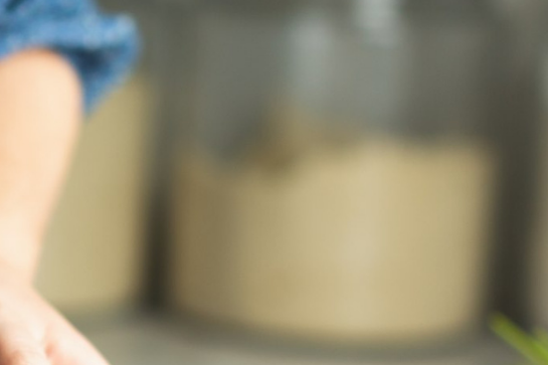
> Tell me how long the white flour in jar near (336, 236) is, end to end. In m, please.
0.22 metres
